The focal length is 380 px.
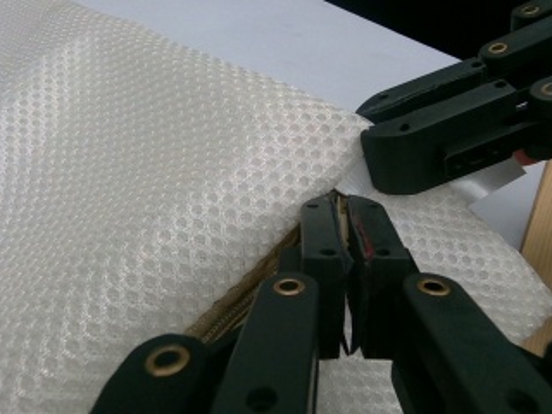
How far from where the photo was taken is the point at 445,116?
0.097 metres

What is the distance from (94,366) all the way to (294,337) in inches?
2.63

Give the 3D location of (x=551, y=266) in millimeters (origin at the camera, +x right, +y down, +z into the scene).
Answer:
(136, 29, 175)

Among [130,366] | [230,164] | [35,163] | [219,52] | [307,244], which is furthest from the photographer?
[219,52]

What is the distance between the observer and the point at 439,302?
0.061 metres

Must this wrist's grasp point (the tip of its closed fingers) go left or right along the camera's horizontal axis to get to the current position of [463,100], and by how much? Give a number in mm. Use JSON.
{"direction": "right", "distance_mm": 33}

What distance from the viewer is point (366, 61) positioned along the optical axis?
31.0 cm

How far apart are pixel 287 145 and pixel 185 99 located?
56 mm

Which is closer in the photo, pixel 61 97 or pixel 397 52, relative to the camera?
pixel 61 97

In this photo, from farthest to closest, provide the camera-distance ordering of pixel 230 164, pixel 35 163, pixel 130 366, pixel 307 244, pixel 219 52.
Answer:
pixel 219 52, pixel 35 163, pixel 230 164, pixel 307 244, pixel 130 366

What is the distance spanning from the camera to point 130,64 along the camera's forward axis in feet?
0.592

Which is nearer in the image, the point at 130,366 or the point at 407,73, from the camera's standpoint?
the point at 130,366

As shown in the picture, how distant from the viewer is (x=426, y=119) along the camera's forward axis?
9.9cm

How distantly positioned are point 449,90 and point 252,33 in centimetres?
23.3

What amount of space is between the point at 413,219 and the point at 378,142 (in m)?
0.025

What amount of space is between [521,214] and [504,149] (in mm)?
132

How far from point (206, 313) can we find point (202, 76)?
9.4cm

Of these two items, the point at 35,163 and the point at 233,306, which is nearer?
the point at 233,306

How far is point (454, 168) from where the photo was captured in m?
0.102

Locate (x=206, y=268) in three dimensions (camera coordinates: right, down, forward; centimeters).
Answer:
(-1.7, 1.5, 9.5)

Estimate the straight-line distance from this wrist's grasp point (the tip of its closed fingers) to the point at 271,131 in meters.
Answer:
0.037

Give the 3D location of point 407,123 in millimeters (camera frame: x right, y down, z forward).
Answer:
(37, -23, 103)

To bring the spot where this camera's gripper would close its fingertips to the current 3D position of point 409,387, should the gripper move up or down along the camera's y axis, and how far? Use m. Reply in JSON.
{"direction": "down", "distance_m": 0.024}

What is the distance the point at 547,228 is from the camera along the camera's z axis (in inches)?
7.57

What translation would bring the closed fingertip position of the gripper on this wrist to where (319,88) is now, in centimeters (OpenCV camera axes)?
(1.4, -9.2, 15.4)

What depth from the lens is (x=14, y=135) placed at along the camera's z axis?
18.3 centimetres

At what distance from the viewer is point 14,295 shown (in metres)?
0.126
